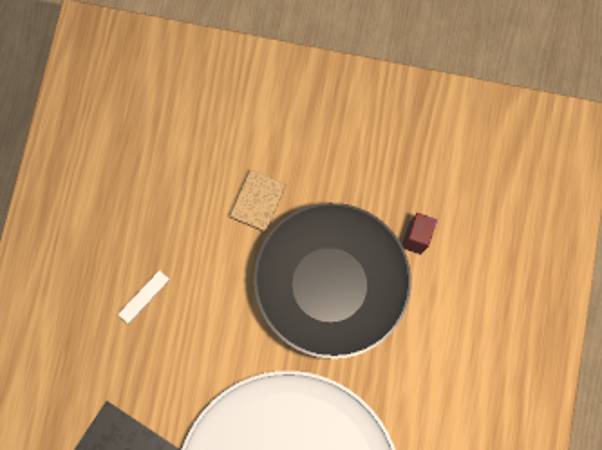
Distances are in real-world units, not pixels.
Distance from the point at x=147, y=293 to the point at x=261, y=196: 0.153 m
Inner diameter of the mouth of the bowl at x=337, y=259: 0.148 m
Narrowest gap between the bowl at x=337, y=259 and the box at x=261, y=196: 0.021 m
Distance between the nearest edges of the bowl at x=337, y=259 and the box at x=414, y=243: 0.007 m
